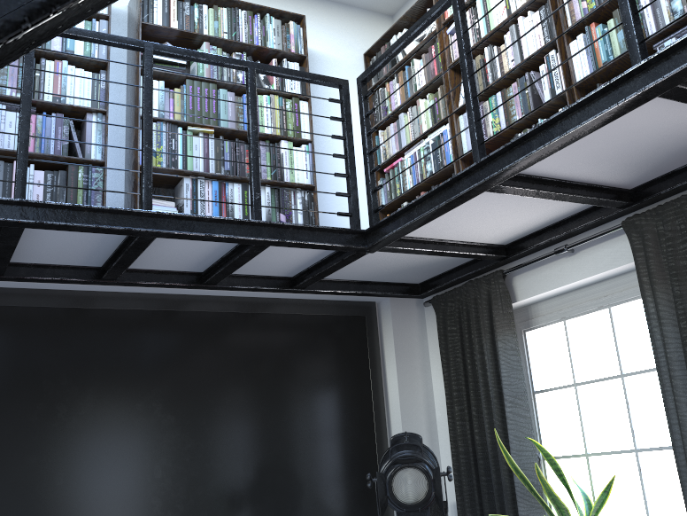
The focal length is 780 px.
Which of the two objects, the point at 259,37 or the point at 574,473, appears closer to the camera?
the point at 574,473

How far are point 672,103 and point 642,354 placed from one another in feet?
4.76

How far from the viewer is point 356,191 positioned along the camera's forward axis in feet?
12.8

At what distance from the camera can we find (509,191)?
320cm

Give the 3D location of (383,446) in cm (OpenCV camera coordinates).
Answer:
(24, 112, 477)

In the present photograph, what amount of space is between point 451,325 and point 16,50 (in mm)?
4238

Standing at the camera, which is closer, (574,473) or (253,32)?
(574,473)

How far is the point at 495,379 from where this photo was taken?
4.20m

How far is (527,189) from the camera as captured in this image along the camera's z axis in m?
3.19

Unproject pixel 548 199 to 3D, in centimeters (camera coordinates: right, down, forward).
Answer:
(94, -26, 355)

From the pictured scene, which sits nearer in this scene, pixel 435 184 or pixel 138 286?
pixel 138 286

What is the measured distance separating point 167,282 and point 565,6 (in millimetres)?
2469

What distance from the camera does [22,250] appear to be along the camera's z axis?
370cm

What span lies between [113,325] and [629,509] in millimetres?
2723

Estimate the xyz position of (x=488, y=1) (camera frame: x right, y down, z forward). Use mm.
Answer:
(790, -1398, 4187)

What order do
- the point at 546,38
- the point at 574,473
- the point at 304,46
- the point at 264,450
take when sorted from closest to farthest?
1. the point at 546,38
2. the point at 574,473
3. the point at 264,450
4. the point at 304,46

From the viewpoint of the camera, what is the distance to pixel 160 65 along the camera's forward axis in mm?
4311

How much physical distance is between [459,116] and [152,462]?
8.11ft

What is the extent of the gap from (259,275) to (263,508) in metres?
1.25

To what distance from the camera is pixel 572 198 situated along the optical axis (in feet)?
11.0

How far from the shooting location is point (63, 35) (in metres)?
3.42

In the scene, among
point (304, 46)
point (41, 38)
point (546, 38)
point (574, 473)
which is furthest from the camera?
point (304, 46)

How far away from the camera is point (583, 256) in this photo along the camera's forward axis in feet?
12.6
